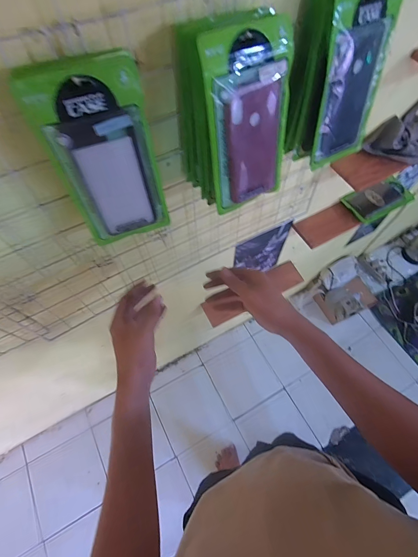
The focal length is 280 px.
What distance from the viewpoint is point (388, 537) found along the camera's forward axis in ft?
0.821

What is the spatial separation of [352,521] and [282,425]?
1.168 meters

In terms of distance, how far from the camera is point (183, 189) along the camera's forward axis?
526 millimetres

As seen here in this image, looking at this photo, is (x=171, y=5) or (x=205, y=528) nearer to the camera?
(x=171, y=5)

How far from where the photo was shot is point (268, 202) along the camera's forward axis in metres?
0.680

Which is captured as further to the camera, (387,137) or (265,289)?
(387,137)

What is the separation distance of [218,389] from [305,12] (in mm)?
1360

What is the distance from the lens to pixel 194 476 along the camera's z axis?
1217mm

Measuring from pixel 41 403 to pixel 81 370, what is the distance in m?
0.203

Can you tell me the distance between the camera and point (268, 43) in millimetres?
299

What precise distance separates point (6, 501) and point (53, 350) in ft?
2.239

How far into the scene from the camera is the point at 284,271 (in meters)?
1.118

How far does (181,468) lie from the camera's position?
4.032 ft

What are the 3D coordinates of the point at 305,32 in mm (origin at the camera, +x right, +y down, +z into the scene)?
(123, -316, 361)

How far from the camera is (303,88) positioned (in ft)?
1.320

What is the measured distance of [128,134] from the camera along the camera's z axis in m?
0.313

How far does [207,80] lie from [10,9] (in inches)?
7.01

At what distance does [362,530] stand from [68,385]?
123.9 cm

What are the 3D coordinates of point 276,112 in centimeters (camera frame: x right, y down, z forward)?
(8.4, -20.7, 35.1)

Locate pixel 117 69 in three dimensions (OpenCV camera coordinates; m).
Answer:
(-0.087, -0.198, 0.268)

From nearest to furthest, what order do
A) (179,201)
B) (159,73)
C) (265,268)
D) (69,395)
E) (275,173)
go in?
(159,73)
(275,173)
(179,201)
(265,268)
(69,395)

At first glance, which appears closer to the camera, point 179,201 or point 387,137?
point 179,201

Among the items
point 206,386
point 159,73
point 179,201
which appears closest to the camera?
point 159,73
